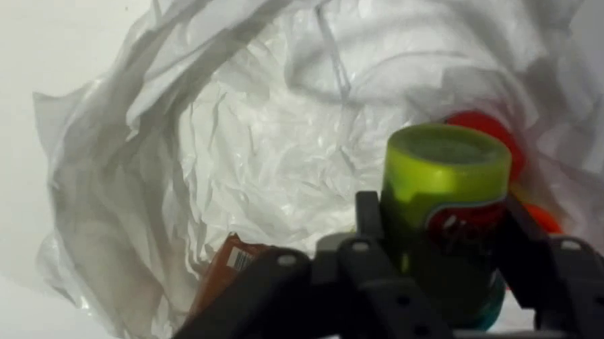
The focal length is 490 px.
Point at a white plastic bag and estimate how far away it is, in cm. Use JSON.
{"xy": [349, 23], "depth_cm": 24.9}
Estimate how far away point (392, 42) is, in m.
0.252
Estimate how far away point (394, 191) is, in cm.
15.0
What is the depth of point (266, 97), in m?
0.270
